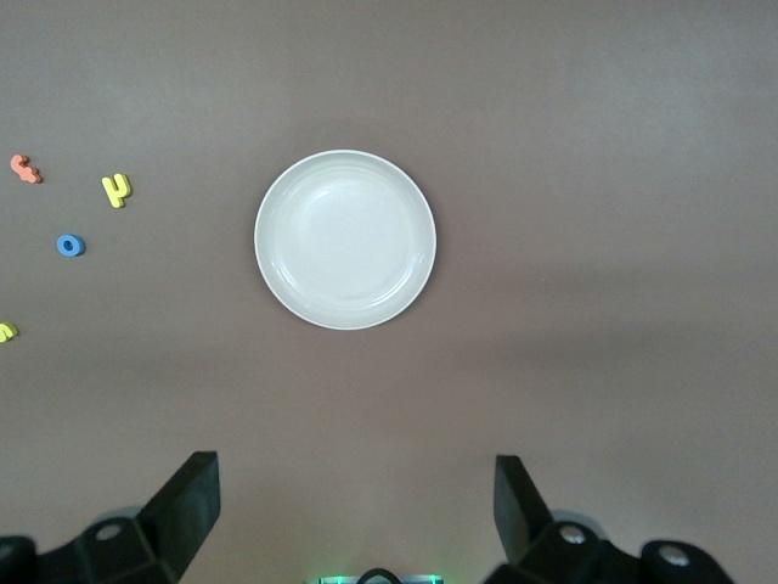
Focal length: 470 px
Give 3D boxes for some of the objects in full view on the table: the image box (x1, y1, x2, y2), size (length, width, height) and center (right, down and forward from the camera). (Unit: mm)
white plate: [254, 150, 436, 330]; [194, 193, 17]; [-48, -56, 531] mm

